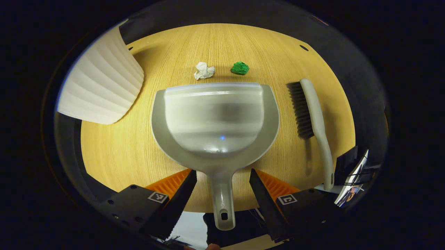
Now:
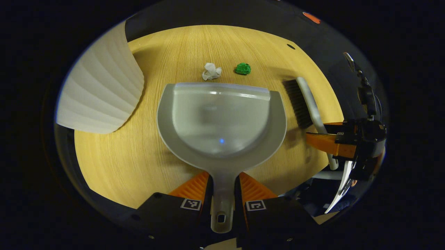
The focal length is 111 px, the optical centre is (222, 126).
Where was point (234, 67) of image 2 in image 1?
[231, 66]
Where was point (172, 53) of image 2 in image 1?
[174, 52]
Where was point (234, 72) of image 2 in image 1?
[230, 71]
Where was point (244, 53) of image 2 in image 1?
[246, 52]
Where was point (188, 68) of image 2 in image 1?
[185, 67]
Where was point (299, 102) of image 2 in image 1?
[303, 108]
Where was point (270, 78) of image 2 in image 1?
[272, 79]
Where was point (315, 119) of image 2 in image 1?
[316, 127]
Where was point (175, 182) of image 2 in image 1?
[157, 174]
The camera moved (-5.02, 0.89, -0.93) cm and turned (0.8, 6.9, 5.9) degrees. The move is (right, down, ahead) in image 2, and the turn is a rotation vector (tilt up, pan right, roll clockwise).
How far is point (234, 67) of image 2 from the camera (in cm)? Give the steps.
In image 1: (231, 66)
Lens distortion: too large to triangulate
Depth: about 24.0 cm
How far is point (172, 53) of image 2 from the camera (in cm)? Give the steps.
In image 1: (174, 52)
Lens distortion: too large to triangulate
Depth: about 22.0 cm
